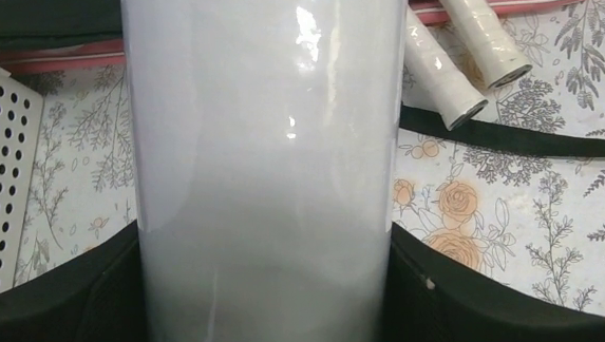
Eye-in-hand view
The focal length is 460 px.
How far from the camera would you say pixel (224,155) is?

roughly 8.2 centimeters

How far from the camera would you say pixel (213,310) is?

roughly 9.1 centimeters

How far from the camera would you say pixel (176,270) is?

roughly 9.2 centimeters

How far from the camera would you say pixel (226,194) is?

roughly 8.4 centimeters

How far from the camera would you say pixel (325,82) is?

roughly 8.2 centimeters

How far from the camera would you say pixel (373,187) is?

roughly 9.6 centimeters

